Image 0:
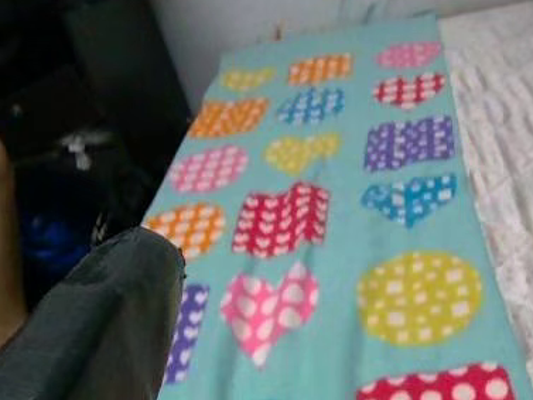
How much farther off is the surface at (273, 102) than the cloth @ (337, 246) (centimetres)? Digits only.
38.9
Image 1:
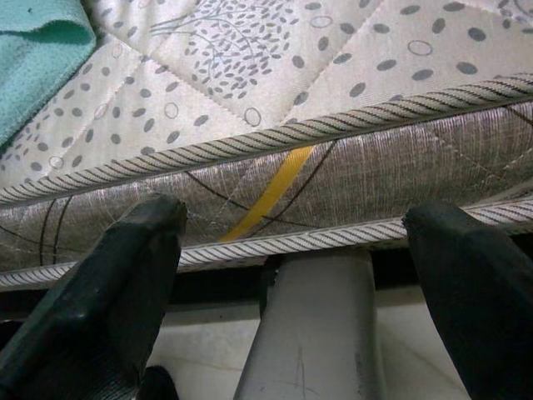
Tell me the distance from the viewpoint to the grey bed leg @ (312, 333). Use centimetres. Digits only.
16.3
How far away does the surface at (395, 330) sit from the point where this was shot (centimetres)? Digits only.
51.5
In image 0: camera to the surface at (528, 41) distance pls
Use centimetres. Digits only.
102.7
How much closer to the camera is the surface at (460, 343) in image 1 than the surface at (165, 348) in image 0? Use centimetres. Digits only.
2.2
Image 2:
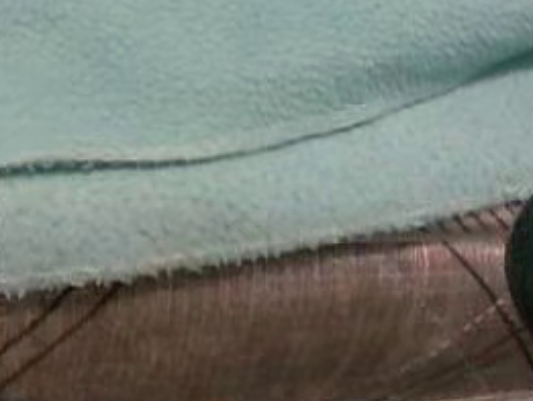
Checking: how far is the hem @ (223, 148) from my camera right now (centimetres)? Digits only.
18.9
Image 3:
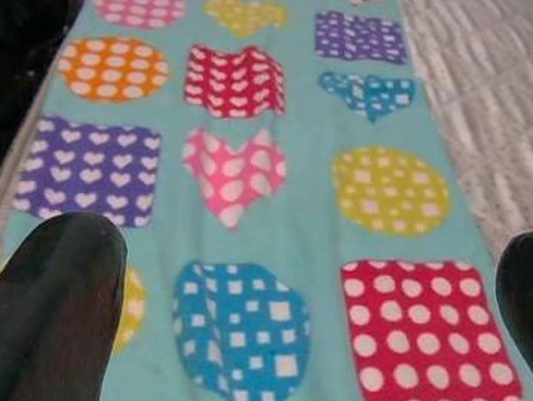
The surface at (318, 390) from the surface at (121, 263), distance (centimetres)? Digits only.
37.2
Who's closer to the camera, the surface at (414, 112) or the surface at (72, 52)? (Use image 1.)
surface at (414, 112)
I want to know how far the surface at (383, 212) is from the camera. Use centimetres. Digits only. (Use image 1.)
18.2
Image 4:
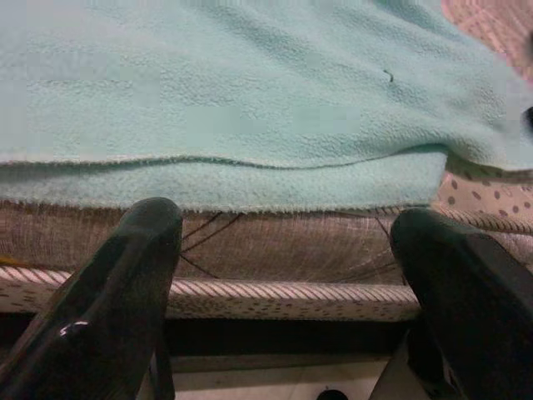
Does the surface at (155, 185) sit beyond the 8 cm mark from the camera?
yes
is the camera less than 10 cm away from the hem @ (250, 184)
no
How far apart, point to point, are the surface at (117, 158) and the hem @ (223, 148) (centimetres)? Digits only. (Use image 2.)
2.5
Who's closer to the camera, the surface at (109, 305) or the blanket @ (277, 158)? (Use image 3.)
surface at (109, 305)
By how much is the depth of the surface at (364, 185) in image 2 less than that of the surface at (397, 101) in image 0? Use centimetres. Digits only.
75.7
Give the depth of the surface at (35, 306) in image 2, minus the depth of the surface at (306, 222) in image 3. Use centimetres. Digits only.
-39.9
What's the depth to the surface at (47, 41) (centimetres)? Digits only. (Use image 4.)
17.1
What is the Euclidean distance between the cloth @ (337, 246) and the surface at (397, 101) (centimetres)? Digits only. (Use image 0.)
38.4
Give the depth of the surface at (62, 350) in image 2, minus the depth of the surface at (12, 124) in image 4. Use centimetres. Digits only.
4.0
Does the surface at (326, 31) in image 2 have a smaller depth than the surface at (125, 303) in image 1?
no
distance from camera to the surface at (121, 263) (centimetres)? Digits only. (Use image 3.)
10.1
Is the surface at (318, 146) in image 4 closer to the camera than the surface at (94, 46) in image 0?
yes
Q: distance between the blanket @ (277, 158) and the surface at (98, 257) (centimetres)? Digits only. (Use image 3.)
54.8
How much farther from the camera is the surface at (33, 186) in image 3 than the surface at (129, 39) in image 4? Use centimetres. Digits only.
35.7
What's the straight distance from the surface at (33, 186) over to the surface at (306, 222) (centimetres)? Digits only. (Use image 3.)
25.4
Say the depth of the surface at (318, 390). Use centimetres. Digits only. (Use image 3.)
44.3
